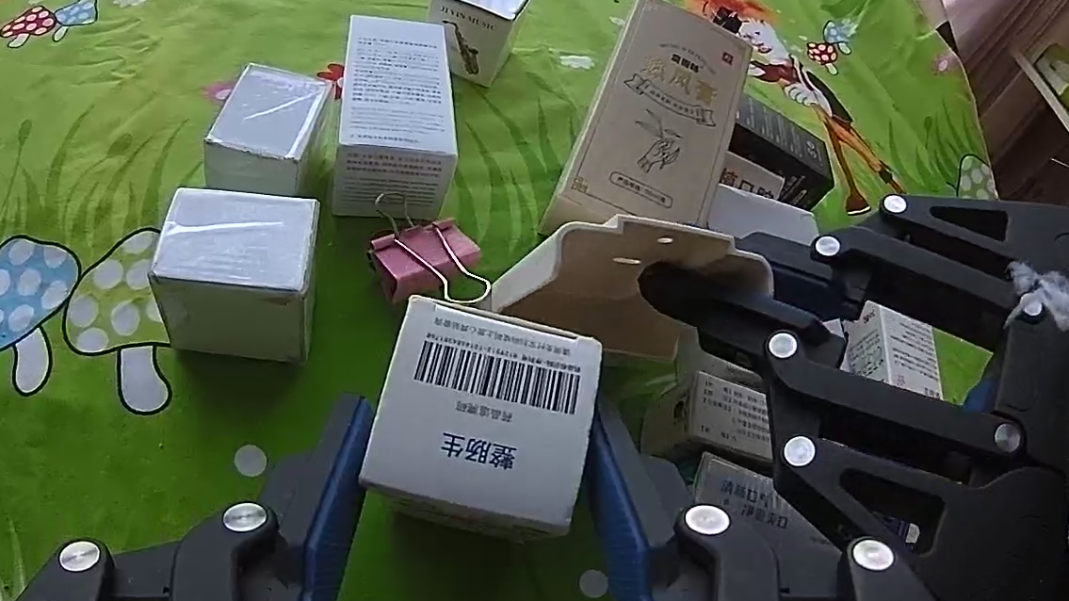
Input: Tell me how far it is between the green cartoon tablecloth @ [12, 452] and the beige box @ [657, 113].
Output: approx. 9.6 in
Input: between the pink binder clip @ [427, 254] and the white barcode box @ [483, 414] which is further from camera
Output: the pink binder clip
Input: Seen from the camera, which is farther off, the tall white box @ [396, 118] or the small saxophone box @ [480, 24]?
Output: the small saxophone box
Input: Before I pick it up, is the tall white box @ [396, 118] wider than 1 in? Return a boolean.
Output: true
